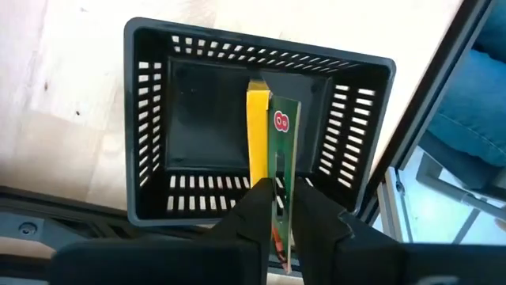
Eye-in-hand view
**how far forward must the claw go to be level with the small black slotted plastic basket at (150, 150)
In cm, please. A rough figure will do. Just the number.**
5

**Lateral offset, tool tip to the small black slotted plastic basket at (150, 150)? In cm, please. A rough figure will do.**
left by 8

